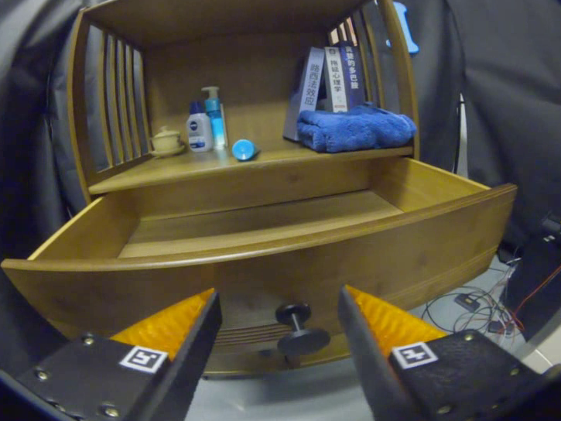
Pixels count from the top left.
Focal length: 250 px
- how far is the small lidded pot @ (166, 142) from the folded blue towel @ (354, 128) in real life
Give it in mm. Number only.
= 430
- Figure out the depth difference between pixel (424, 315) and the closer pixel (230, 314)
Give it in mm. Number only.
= 584
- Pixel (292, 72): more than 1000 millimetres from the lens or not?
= nope
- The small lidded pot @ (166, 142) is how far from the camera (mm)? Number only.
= 536
